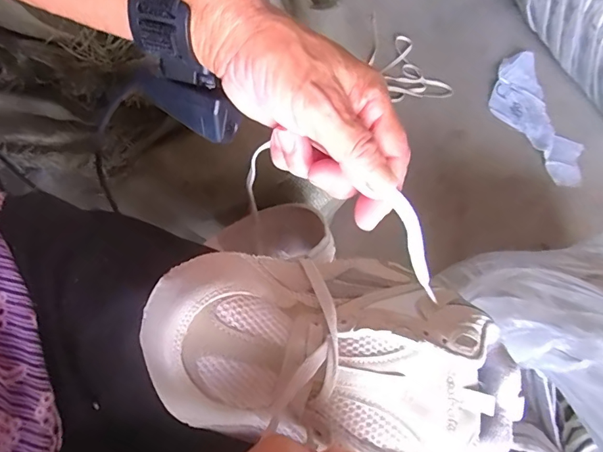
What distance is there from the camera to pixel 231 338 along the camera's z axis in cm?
23.0

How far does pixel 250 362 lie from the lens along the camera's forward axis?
0.23 meters

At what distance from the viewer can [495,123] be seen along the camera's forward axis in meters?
0.86

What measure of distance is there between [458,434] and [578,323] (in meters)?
0.30

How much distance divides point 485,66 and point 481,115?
0.433 ft

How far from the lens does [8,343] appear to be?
0.748 ft

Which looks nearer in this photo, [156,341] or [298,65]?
[298,65]

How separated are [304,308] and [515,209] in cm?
65.5

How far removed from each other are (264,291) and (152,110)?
0.42 m

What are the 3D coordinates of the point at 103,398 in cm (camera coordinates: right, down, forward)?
(-11.2, 9.8, 24.8)

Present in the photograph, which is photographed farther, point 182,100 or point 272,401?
point 182,100

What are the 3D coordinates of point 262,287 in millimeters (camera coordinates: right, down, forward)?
(-23, 36, 258)

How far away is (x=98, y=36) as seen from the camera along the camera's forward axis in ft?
1.87

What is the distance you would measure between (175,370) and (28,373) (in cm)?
7.7

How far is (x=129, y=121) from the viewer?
607 millimetres

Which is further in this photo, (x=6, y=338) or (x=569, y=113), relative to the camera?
(x=569, y=113)

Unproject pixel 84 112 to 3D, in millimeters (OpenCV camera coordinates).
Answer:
(-310, -162, 623)

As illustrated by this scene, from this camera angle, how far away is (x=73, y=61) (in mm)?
566

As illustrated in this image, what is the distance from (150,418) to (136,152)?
17.25 inches

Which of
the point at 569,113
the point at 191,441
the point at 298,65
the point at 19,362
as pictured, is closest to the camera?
the point at 298,65

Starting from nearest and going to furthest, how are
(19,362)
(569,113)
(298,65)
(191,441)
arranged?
(298,65)
(19,362)
(191,441)
(569,113)

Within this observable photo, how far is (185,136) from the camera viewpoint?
56.6 centimetres

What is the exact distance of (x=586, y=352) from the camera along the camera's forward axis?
434mm
